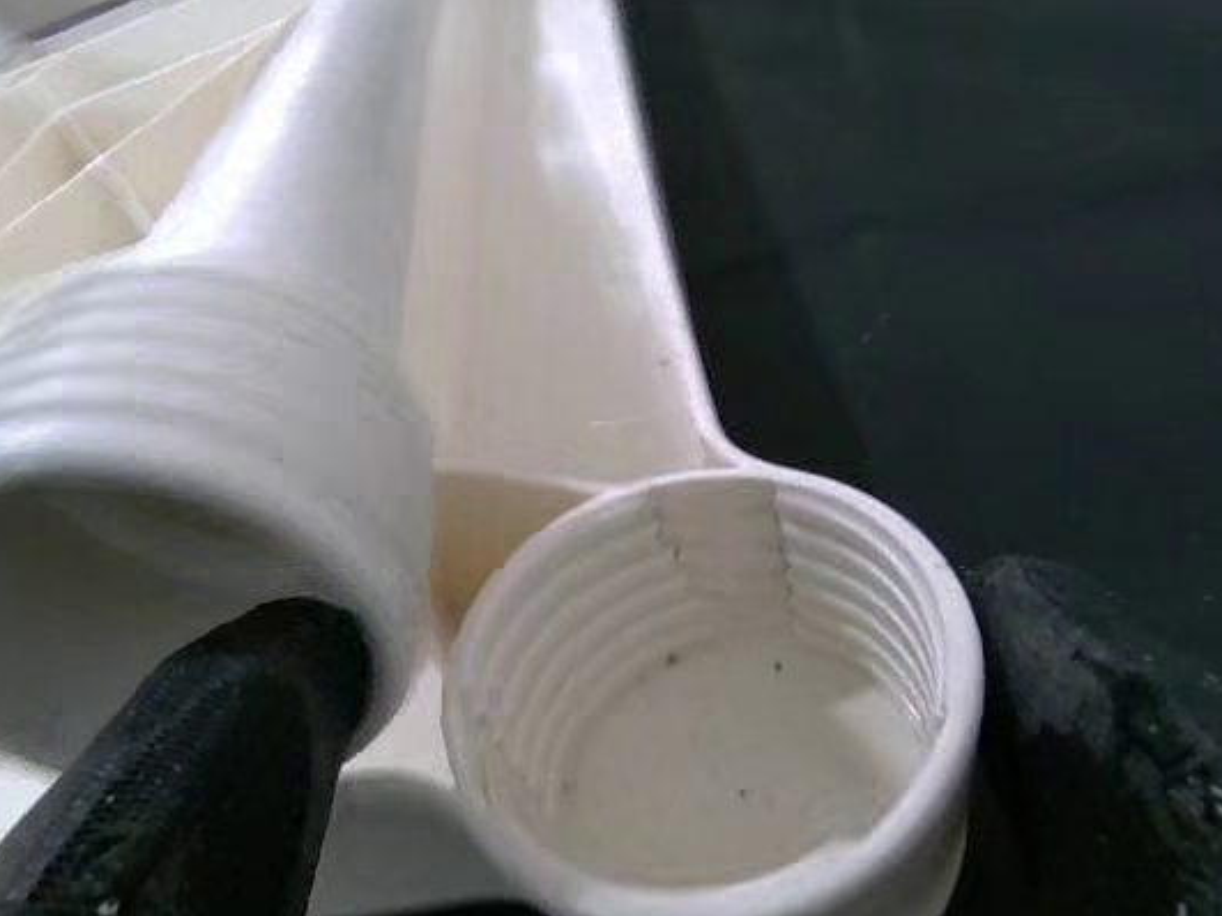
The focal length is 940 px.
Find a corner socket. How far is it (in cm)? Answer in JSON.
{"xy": [728, 716], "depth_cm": 12.3}
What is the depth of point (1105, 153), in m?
0.220
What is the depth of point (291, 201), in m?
0.120
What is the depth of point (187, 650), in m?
0.077
